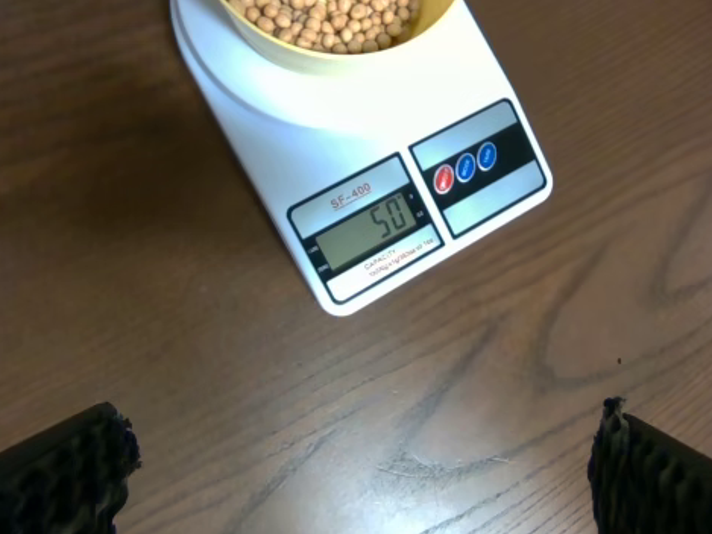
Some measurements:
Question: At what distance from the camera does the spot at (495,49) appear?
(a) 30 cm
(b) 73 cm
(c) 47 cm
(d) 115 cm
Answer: a

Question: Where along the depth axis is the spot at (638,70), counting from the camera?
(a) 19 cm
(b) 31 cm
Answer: b

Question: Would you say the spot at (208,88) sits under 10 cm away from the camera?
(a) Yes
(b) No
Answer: b

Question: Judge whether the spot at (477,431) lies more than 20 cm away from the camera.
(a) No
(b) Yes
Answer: b

